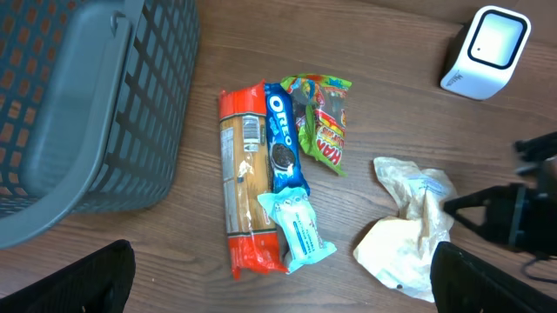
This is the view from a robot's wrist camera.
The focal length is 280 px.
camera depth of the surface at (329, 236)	44.5cm
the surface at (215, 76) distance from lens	51.1cm
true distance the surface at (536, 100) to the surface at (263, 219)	53.8cm
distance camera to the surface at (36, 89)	46.6cm
